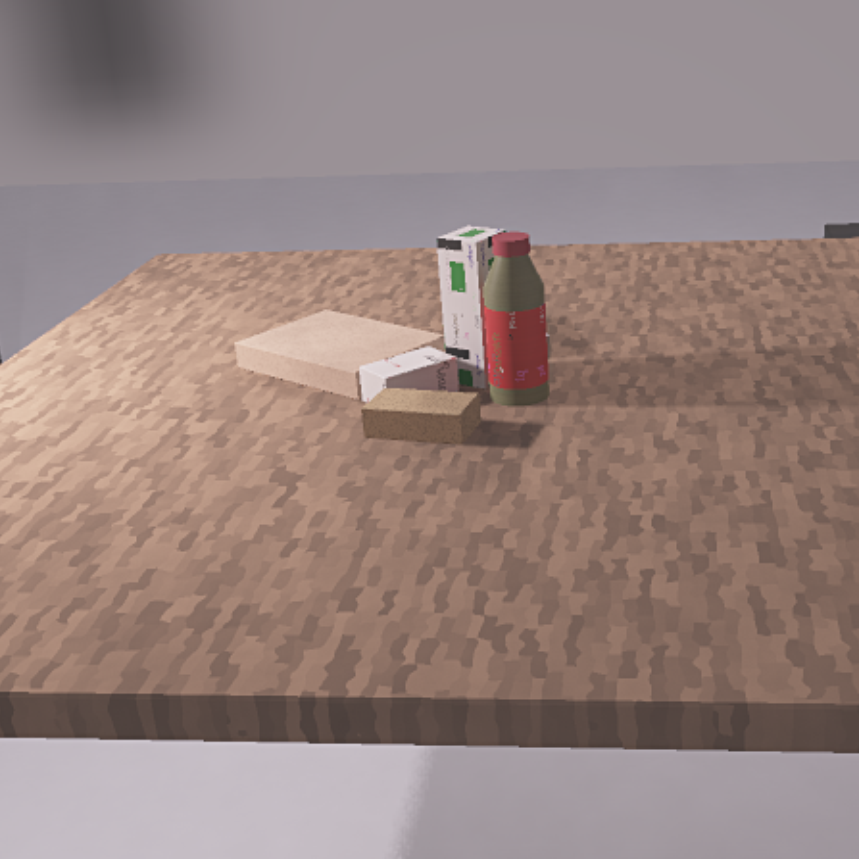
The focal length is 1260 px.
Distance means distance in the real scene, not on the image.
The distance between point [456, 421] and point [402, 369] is 102 mm.
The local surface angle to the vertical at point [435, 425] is 0 deg.
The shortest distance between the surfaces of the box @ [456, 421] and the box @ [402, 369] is 5 mm.
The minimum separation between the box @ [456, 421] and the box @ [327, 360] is 48 mm.
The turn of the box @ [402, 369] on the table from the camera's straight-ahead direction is 58 deg.
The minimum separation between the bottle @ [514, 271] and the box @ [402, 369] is 30 mm.
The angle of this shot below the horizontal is 23 deg.
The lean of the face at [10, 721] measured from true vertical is 0 deg.
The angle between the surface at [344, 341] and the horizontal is 0 deg.
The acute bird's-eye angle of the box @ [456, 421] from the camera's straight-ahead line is 67 deg.
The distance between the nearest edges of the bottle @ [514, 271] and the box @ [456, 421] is 39 mm.
